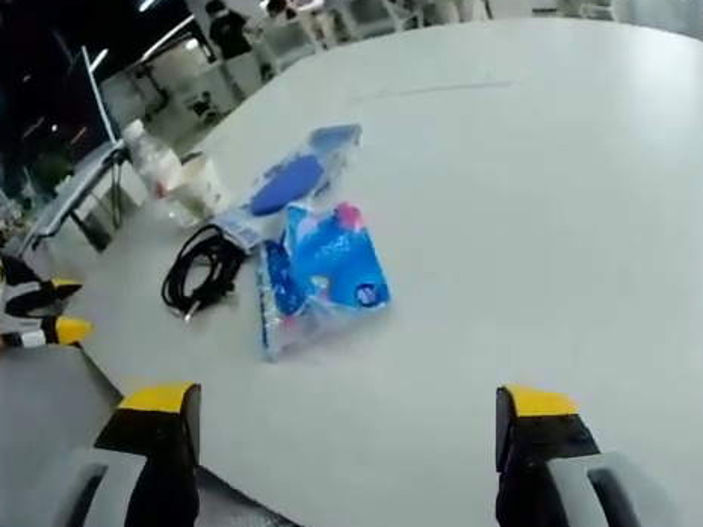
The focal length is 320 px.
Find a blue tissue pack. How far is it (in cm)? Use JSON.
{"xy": [321, 277], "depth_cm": 26.0}
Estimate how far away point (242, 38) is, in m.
2.855
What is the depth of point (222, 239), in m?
0.347
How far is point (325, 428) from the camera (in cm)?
18.3
